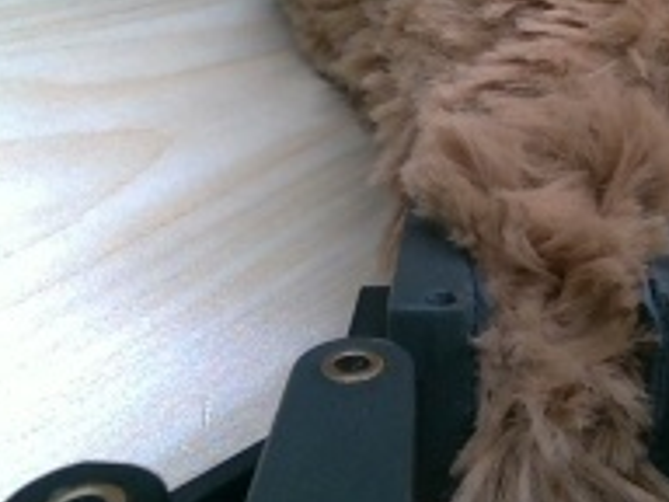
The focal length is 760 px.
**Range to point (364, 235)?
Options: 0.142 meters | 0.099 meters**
0.142 meters

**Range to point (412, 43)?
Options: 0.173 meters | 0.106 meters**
0.106 meters

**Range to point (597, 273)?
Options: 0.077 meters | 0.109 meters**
0.077 meters

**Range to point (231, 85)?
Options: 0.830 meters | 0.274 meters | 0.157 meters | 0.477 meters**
0.157 meters

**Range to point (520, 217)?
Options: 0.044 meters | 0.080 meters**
0.080 meters

